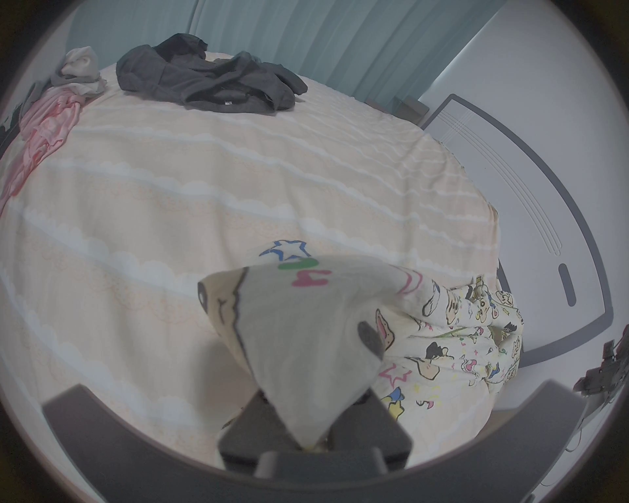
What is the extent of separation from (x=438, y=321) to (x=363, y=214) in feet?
0.466

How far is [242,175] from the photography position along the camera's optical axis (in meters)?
0.150

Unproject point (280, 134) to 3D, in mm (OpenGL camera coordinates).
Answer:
(-48, 172, -216)

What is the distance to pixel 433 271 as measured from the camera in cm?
21.3

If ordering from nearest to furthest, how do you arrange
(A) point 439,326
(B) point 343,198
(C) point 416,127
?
1. (A) point 439,326
2. (B) point 343,198
3. (C) point 416,127

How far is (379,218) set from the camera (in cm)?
21.1

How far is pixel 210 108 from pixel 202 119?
4.2 cm

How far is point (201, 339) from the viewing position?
8.3 centimetres

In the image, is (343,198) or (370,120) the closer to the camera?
(343,198)

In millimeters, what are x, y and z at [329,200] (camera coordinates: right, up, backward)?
(17, 58, -185)

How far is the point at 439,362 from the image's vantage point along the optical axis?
0.380ft

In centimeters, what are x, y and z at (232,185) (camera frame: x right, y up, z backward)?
(-7.3, 5.9, -13.8)

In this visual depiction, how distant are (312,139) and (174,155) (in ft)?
0.663

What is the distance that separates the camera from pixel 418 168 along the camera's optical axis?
413mm

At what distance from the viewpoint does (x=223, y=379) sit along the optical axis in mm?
77

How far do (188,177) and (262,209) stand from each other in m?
0.076

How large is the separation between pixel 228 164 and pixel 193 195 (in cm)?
5.2

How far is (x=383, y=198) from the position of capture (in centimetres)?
24.4

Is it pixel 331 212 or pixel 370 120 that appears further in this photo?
pixel 370 120

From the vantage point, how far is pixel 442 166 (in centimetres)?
41.9

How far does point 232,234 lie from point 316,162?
0.519 feet

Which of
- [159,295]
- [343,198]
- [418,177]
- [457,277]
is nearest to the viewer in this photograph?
[159,295]

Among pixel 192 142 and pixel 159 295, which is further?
pixel 192 142
